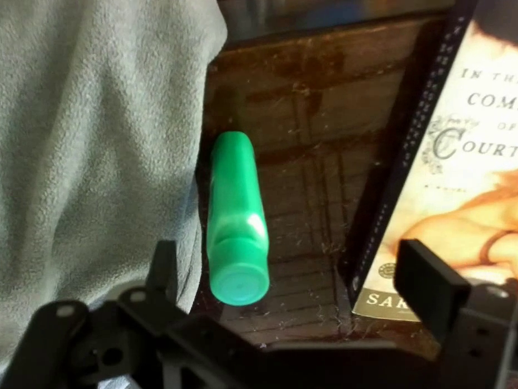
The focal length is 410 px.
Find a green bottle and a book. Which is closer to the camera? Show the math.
Green bottle: pixel (237, 217), depth: about 15.9 cm
Book: pixel (476, 217), depth: about 22.0 cm
Compare the depths: 15.9 < 22.0
Answer: green bottle
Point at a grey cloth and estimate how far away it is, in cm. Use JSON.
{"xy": [19, 168], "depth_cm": 18.6}
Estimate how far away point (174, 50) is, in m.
0.183
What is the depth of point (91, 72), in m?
0.173
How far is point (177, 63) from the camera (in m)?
0.182
